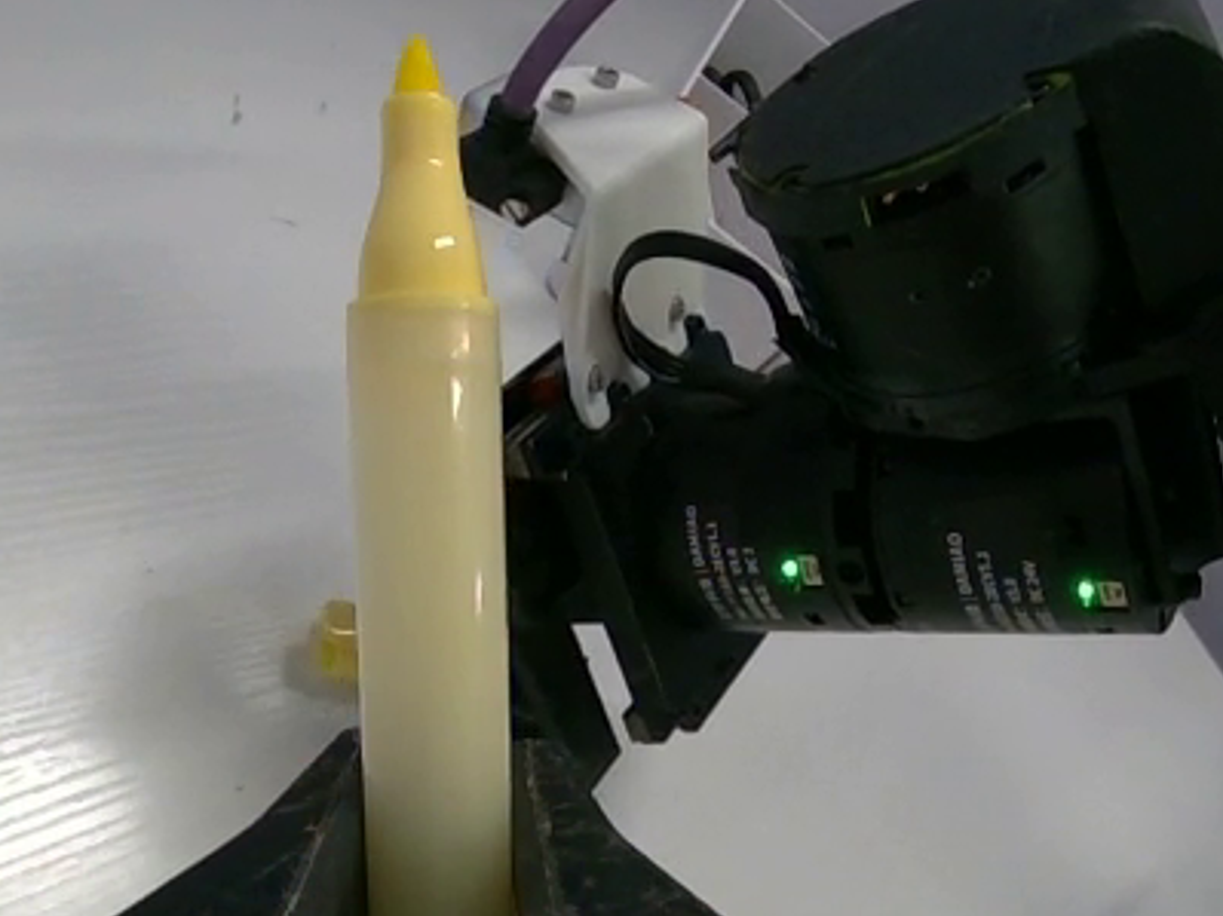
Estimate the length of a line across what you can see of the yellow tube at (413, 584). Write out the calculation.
Physical size ~ 1.4 cm
Opposite edges: (358, 586), (505, 583)
Size in the image = sqrt((505 - 358)**2 + (586 - 583)**2) = 147 px
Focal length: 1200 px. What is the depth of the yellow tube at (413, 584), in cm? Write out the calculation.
Depth = focal length * physical size / size in the image = 1200 * 1.4 / 147 = 11.4 cm
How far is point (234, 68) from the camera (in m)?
0.462
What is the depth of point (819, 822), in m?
0.428
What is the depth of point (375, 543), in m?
0.109
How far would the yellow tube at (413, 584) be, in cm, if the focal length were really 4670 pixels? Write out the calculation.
Depth = focal length * physical size / size in the image = 4670 * 1.4 / 147 = 44.5 cm
